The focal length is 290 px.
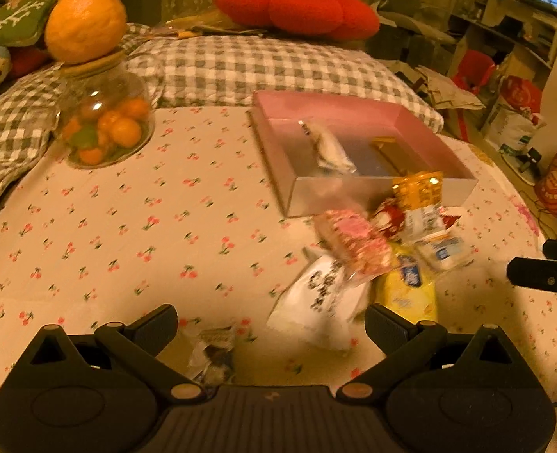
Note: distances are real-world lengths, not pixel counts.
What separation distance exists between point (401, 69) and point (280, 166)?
191.6 cm

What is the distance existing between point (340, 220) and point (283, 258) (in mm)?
60

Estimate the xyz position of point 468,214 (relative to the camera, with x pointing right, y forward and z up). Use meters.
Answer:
(0.257, 0.332, 0.018)

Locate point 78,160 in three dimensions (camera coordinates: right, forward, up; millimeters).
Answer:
(-244, 288, 84)

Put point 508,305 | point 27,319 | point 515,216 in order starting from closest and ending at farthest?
point 27,319 → point 508,305 → point 515,216

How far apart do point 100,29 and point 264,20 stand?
37.8 cm

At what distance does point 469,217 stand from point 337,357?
10.82 inches

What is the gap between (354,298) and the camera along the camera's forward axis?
0.702ft

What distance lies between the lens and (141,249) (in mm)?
236

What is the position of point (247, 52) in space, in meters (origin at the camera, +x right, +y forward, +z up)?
(-0.050, 0.421, 0.292)

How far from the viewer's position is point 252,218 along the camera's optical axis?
27.7 cm

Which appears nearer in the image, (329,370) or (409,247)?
(329,370)

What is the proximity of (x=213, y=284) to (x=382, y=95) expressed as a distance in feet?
1.416

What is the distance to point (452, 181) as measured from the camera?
0.296 metres

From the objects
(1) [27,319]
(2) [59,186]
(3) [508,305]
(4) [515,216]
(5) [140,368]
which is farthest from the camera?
(4) [515,216]

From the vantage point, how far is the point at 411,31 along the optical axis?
4.700ft

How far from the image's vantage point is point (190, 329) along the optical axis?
0.643 feet

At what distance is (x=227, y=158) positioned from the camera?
1.094 ft

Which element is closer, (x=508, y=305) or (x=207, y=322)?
(x=207, y=322)

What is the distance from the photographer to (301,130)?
1.295 ft

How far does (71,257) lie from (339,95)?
1.336 ft

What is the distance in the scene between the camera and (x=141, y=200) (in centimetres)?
27.3

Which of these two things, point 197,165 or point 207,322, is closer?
point 207,322
